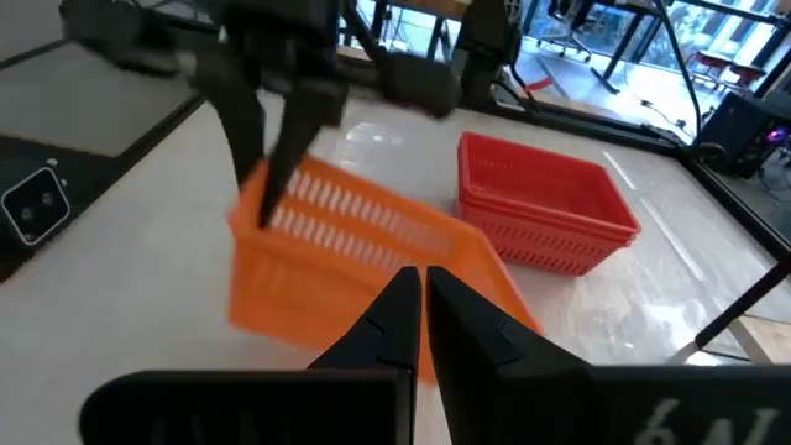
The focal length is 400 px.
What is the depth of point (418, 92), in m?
0.198
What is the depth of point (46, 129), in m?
1.816
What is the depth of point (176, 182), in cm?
37.1
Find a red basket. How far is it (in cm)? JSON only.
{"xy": [545, 235], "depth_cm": 34.8}
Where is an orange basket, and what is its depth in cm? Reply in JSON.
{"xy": [317, 263], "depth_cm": 17.5}
